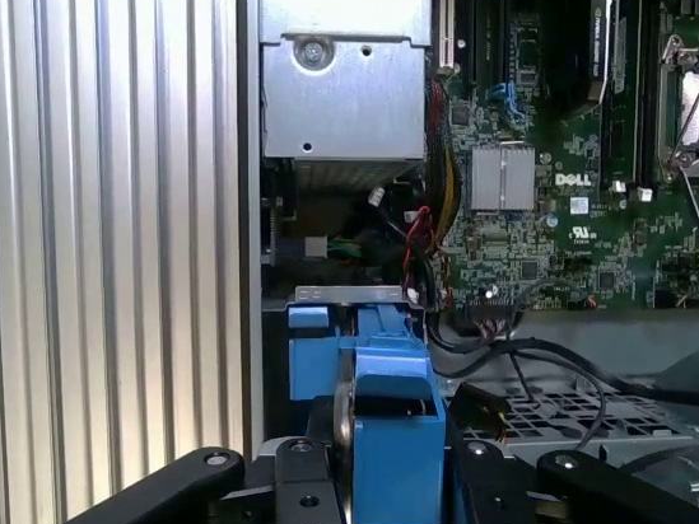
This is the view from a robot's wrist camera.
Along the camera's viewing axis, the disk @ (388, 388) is 0.119 meters out.
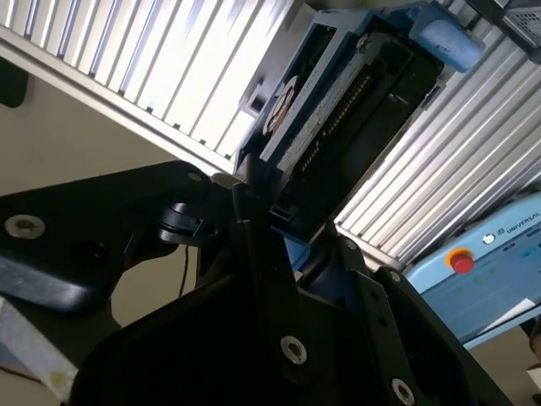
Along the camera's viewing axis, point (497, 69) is 0.403 meters out.
